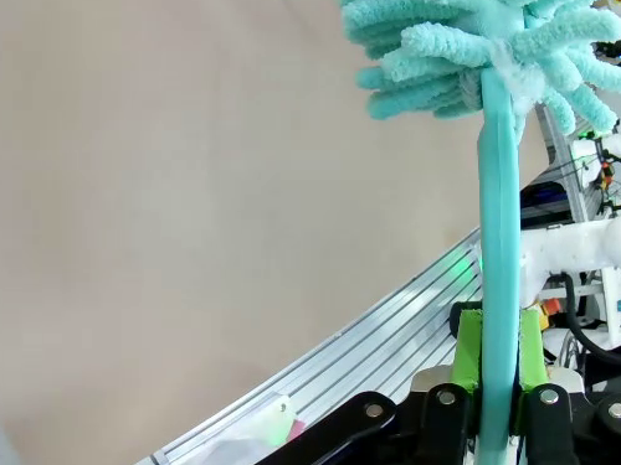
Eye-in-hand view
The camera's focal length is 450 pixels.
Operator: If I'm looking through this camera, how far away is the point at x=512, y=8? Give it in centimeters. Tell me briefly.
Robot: The point at x=512, y=8 appears at a camera distance of 10.5 cm.
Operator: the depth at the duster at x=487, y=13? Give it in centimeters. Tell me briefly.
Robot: The depth of the duster at x=487, y=13 is 10.5 cm.
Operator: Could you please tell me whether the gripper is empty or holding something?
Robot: The gripper is holding something between its fingers.
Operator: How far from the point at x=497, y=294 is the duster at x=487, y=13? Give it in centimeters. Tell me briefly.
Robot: From the duster at x=487, y=13 to the point at x=497, y=294 it is 7.5 cm.
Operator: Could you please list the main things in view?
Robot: Teal duster, gripper, metal rails, beige surface, cables
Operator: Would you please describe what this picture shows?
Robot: A black gripper with green pads holds a fluffy teal duster by its handle, with a plain beige surface, grooved metal rails and some equipment behind it.
